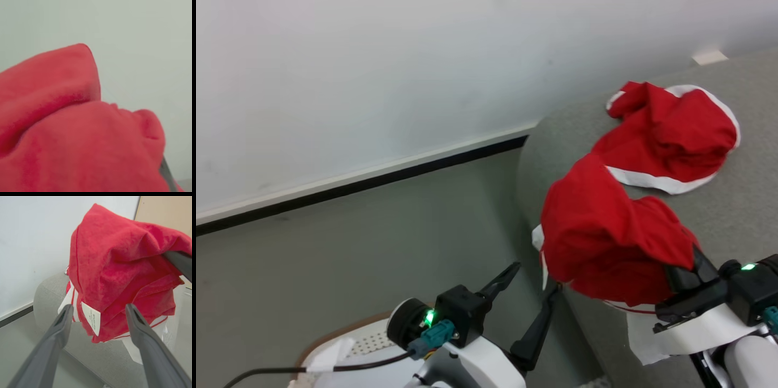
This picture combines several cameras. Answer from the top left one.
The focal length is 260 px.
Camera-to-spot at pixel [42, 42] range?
about 72.7 cm

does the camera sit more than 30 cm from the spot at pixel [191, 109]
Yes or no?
yes

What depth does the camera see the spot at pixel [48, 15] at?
about 70.8 cm

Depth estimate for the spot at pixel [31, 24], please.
about 72.2 cm

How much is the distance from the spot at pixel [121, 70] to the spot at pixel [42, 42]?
about 22.3 cm

